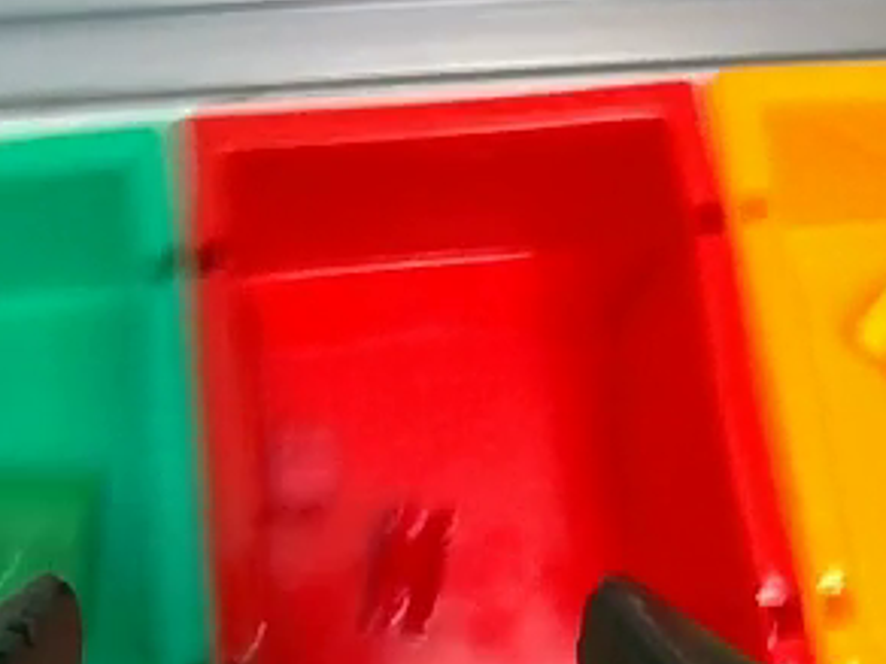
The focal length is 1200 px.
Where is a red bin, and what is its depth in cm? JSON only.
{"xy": [483, 404], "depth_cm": 33.1}
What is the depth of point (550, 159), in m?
0.285
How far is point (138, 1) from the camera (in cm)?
38.3
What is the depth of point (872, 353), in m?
0.331
